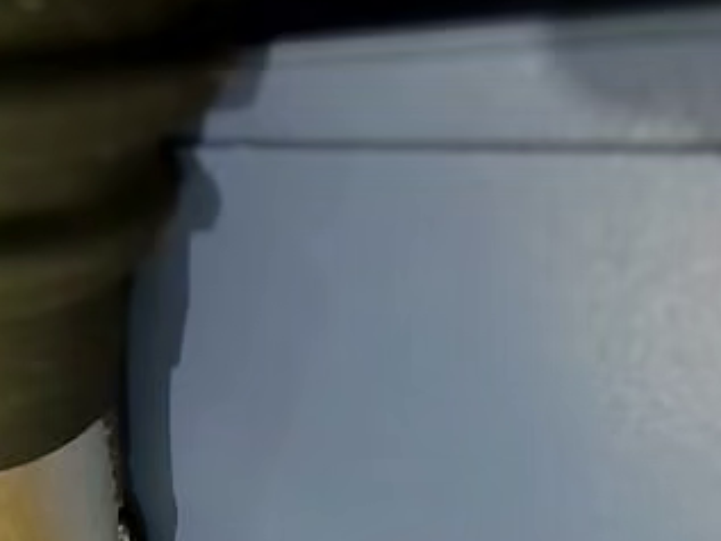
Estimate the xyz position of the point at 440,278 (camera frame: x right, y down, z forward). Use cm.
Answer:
(0.8, 0.1, 7.8)

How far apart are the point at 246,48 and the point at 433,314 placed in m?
0.03

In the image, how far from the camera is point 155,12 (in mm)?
64

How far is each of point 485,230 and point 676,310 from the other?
1.04 inches

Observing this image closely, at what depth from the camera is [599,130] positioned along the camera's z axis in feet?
0.20

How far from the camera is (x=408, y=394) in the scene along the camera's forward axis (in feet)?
0.24

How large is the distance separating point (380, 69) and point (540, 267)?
0.072 ft

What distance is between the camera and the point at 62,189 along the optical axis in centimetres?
6.2

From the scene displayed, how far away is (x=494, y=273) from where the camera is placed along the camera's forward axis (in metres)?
0.08

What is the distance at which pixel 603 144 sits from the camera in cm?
6.1

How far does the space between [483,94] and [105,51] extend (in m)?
0.03

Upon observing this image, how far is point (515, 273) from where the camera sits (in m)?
0.07

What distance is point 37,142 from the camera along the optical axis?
5.5cm

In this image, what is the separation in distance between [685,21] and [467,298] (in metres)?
0.04

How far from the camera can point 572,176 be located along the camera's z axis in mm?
67

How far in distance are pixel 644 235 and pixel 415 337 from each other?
0.03 meters

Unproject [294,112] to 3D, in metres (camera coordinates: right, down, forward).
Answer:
(-0.007, -0.016, 0.076)

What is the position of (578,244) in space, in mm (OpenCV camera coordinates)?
(16, -2, 58)
